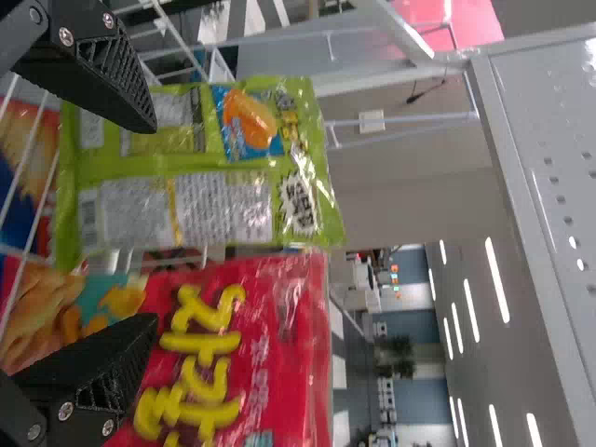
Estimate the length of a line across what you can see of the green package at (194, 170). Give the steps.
True size ≈ 21.8 cm
Endpoints: (58, 182), (326, 159)
Size in pixels = √((326 - 58)² + (182 - 159)²) = 269 px
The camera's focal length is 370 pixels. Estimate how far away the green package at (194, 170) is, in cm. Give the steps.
Depth = focal length · true size / size in pixels = 370 · 21.8 / 269 = 30.0 cm
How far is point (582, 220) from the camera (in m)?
0.25
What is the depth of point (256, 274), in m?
0.24
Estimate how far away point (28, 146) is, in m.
0.30
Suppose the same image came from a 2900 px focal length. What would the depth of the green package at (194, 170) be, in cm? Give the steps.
Depth = focal length · true size / size in pixels = 2900 · 21.8 / 269 = 235.0 cm
